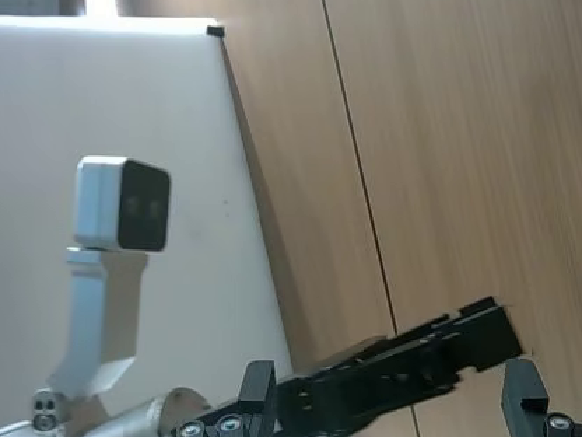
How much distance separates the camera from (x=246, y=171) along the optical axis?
888 mm

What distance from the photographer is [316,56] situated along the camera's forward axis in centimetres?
63.3

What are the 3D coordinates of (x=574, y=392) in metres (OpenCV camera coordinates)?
(0.203, 0.125, 0.369)

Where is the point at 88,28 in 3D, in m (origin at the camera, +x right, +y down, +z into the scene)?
(-0.275, -0.259, 0.812)

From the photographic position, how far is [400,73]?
0.497 meters

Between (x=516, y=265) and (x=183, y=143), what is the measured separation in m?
0.573

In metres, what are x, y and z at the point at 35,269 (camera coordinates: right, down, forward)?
(-0.328, 0.067, 0.748)

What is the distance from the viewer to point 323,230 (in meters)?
0.686

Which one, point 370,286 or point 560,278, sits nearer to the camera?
point 560,278

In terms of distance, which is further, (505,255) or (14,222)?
(14,222)

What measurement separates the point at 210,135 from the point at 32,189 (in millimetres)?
255

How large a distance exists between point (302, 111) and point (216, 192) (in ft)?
0.766

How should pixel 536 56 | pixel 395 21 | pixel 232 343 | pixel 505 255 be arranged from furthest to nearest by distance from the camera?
pixel 232 343 → pixel 395 21 → pixel 505 255 → pixel 536 56

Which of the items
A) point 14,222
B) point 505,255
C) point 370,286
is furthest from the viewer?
point 14,222

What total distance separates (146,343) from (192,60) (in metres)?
0.424

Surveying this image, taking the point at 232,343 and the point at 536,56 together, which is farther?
the point at 232,343

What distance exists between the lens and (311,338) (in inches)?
30.62

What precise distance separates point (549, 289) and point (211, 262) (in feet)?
1.831

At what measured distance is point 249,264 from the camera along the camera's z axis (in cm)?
87.1

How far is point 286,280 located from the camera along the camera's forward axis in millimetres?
831

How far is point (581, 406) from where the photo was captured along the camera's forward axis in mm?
364

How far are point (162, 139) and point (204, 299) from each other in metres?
0.241

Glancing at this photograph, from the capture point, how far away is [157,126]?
836 mm
